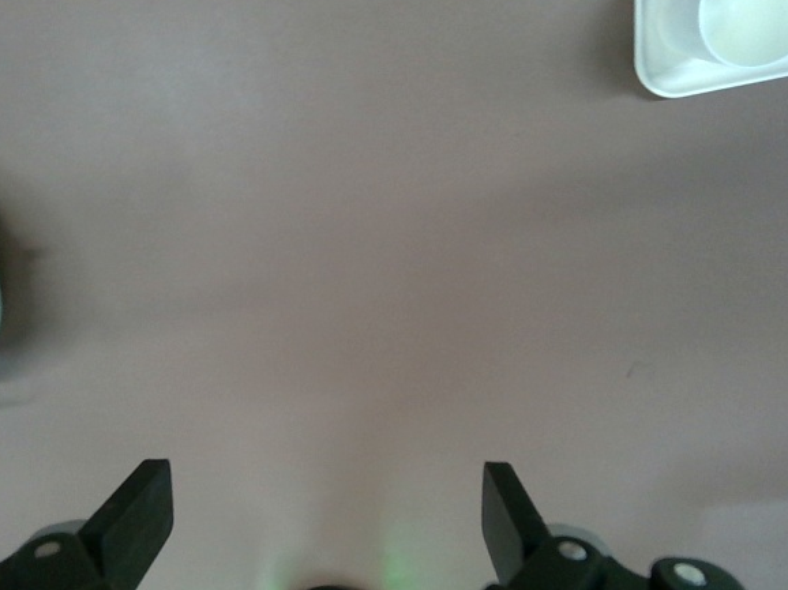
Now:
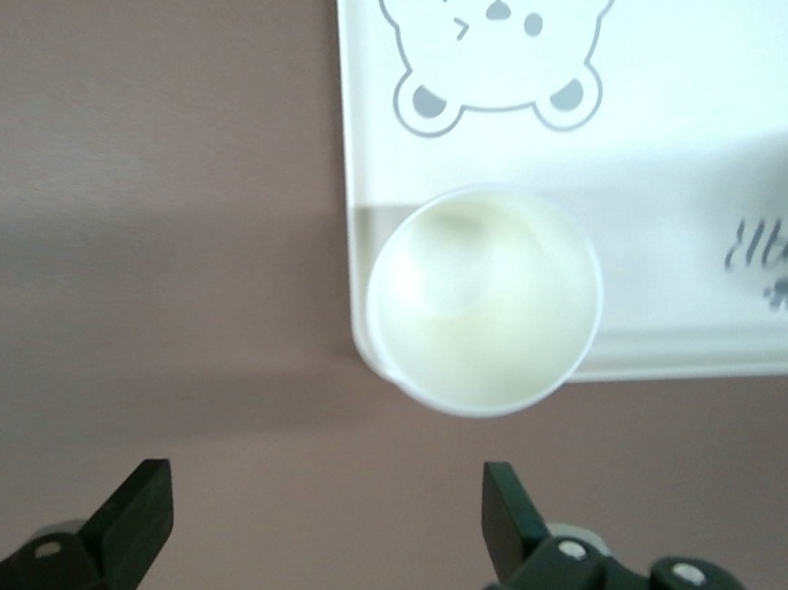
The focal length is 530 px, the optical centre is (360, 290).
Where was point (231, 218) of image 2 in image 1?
[548, 4]
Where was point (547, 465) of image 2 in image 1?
[753, 147]
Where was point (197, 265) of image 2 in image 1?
[525, 40]
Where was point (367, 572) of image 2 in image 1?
[628, 239]
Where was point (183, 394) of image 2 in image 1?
[514, 131]
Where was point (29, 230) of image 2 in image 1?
[418, 34]
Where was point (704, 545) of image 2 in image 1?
out of view
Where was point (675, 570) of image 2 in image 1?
on the gripper
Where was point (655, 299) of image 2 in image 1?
out of view
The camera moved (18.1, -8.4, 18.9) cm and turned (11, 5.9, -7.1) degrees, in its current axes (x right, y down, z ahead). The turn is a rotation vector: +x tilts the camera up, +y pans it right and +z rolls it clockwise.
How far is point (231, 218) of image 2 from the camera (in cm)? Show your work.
Same point in image 1: (548, 4)
Lens distortion: small
Corrected for the turn = (548, 4) rotated by (-11, -5.9, 7.1) degrees = (501, 150)
Shift in x = 501 - 231 = 270 px
Pixels from centre = 501 - 360 = 141 px
Depth = (focal length * move right - pixels from centre * move ahead) / shift = (530 * 18.1 - 141 * 18.9) / 270 = (9593 - 2664.9) / 270 = 6928.1 / 270 = 25.7 cm
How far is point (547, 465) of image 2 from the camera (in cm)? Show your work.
Same point in image 1: (753, 147)
Lens distortion: small
Corrected for the turn = (753, 147) rotated by (-11, -5.9, 7.1) degrees = (674, 299)
Shift in y = 299 - 465 = -166 px
Pixels from centre = 299 - 290 = 9 px
Depth = (focal length * move down - pixels from centre * move ahead) / shift = (530 * (-8.4) - 9 * 18.9) / (-166) = (-4452 - 170.1) / (-166) = -4622.1 / (-166) = 27.8 cm
